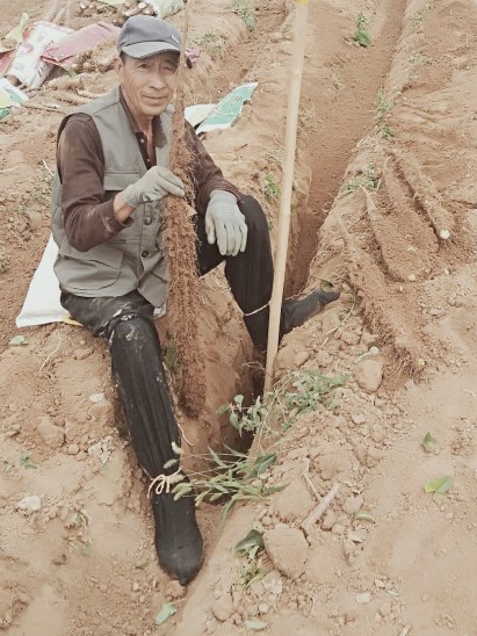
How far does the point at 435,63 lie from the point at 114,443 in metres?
3.97

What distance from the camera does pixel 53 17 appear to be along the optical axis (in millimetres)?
6496

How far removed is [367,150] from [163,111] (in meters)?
2.17

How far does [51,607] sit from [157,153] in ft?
4.95

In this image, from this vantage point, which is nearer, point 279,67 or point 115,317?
point 115,317

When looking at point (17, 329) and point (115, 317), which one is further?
point (17, 329)

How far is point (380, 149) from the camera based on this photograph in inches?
168

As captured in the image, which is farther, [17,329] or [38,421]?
[17,329]

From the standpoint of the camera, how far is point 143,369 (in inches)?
98.1

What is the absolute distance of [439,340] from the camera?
2830mm

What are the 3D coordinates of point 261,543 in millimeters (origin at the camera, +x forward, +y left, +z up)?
(2309, -82, -681)

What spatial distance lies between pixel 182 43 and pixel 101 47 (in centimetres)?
394

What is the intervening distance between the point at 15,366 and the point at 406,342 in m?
1.55

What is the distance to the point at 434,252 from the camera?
333cm

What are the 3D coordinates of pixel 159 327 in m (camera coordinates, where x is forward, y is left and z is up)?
(2.91, 0.31, -0.03)

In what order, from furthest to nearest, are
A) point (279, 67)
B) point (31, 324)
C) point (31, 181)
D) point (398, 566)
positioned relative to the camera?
point (279, 67) > point (31, 181) > point (31, 324) > point (398, 566)

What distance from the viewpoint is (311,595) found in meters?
2.15

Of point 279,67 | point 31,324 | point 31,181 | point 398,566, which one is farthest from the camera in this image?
point 279,67

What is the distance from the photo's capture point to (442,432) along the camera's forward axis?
2.51m

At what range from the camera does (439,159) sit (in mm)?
3991

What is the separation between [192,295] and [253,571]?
0.93 metres

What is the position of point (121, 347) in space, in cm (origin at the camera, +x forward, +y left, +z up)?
(252, 39, -9)

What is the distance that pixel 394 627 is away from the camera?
2.05 m
